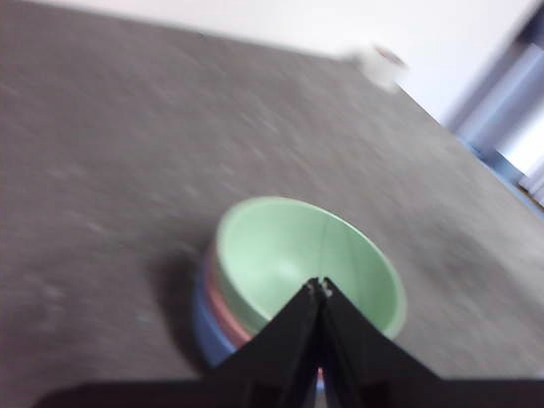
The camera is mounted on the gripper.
Checking alignment with the green bowl at 277,243: does the arm go left or right? Left.
Along the gripper's pointing direction, would the green bowl at 277,243 lie beyond a 10 cm advance? Yes.
